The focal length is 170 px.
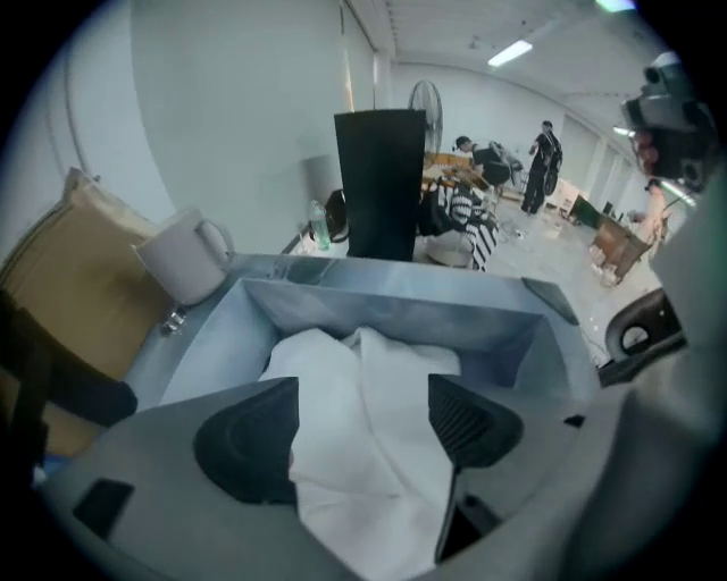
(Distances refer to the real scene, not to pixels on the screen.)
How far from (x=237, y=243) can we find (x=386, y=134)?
760 millimetres

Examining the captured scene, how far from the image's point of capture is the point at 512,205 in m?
2.571

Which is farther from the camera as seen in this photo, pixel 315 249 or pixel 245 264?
pixel 315 249

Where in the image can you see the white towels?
[367, 390]

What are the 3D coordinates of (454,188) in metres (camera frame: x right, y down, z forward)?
(0.575, -0.675, 0.940)

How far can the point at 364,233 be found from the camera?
40.00 inches

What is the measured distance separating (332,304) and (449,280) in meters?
0.121

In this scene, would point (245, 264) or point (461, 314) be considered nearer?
point (461, 314)

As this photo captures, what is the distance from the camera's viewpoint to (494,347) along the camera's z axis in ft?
0.597

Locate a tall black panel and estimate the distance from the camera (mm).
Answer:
[381, 183], 767 mm

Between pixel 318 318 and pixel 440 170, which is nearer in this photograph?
pixel 318 318

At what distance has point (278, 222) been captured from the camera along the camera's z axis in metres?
0.716

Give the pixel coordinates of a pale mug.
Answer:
(183, 258)

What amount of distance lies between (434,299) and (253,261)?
0.220 m

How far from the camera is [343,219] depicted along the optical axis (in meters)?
1.032

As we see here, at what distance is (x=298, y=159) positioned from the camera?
71.9 cm

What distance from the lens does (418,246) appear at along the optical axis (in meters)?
1.614

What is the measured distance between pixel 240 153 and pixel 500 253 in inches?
85.66

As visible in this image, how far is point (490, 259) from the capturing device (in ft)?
4.822

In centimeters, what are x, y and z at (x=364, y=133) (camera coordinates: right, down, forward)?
(-1.0, -71.7, 60.4)
